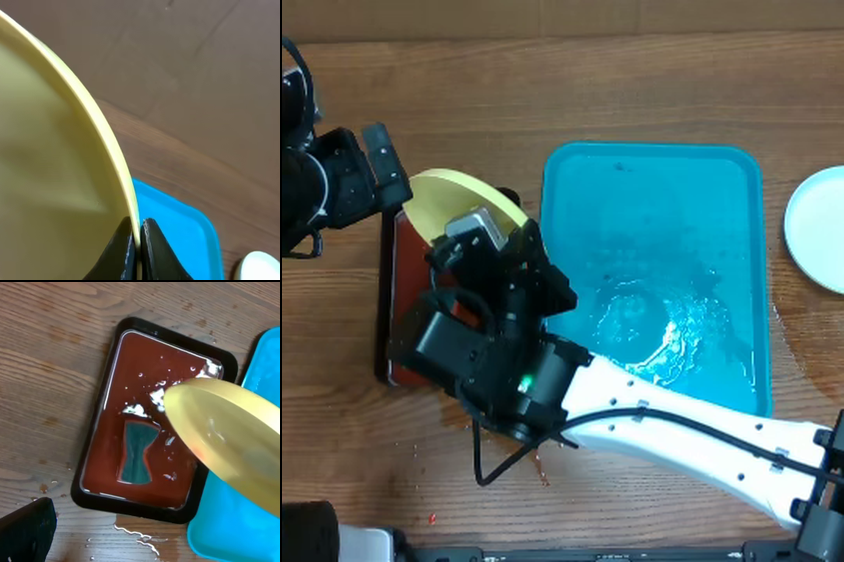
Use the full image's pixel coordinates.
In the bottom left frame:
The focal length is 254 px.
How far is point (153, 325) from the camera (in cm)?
36.8
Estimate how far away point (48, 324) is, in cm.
34.9
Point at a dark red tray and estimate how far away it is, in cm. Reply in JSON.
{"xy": [103, 438], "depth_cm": 37.5}
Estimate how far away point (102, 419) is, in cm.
37.2
